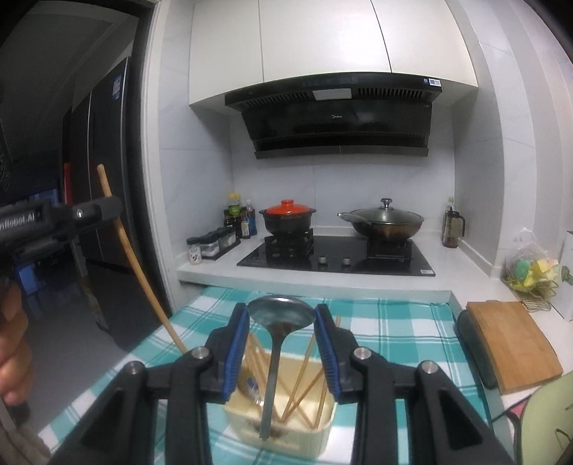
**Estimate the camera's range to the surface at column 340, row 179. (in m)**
1.160 meters.

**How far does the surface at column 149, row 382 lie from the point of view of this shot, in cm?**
5.7 centimeters.

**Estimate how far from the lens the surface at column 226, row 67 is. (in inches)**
31.2 inches.

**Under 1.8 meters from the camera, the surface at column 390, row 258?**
Yes.

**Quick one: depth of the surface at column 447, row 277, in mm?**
647 millimeters.

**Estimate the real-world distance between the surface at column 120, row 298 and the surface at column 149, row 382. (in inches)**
54.1 inches.

